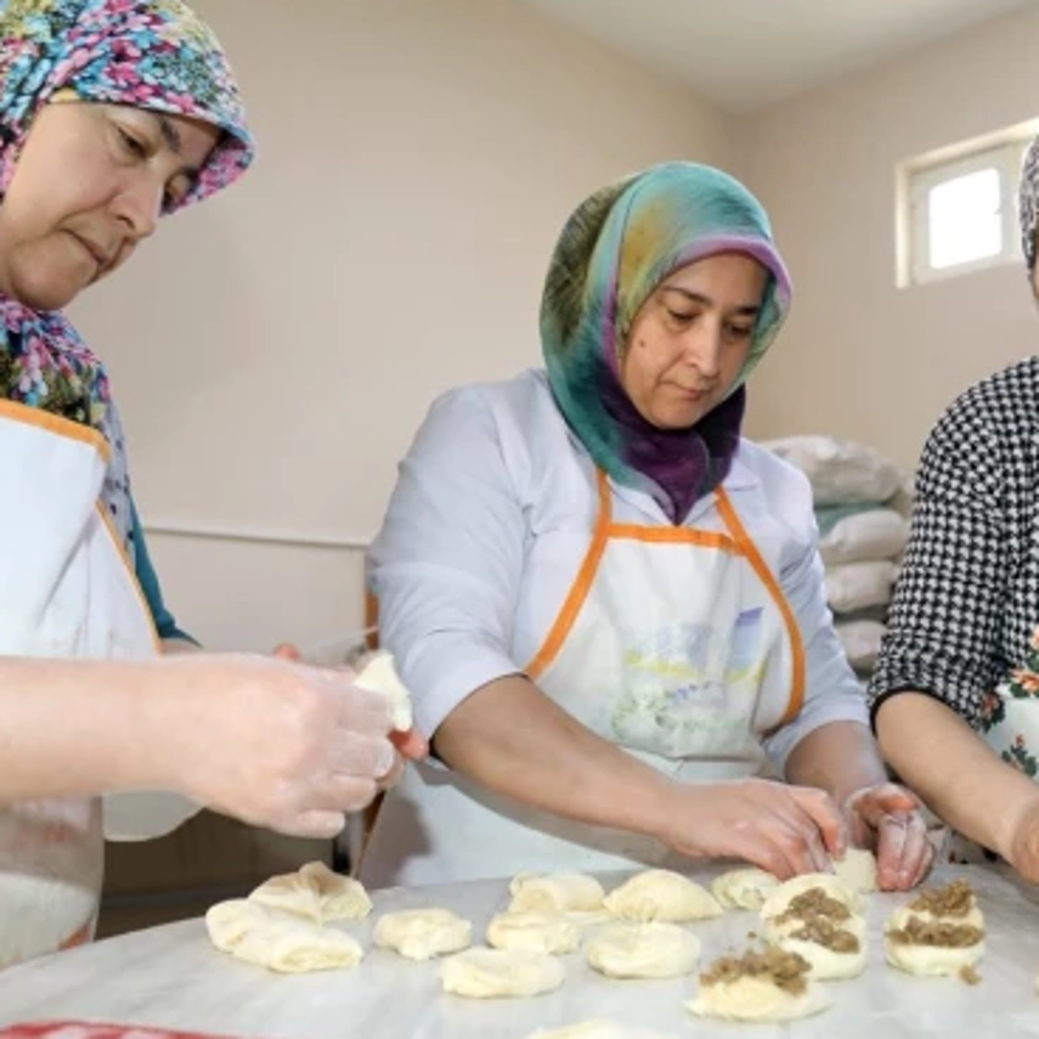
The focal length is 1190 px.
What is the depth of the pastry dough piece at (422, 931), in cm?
96.3
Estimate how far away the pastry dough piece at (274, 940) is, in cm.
91.9
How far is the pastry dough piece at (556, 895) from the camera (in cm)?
113.4
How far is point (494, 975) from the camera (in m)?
0.838
